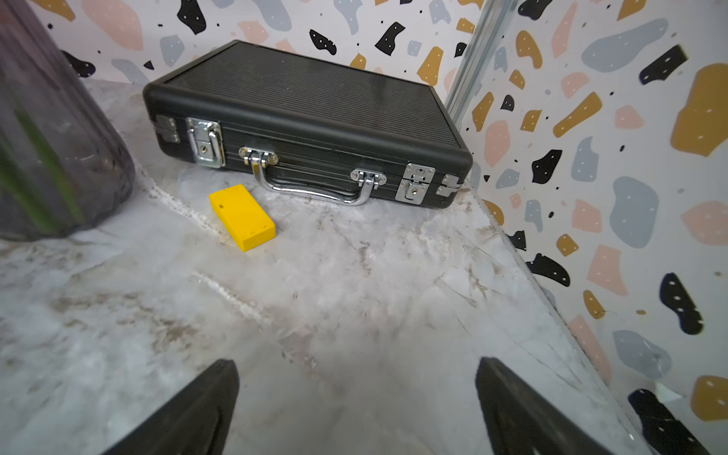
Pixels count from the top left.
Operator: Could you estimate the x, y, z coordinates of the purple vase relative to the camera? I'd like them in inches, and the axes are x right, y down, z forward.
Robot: (-7.1, -1.5, 6.1)
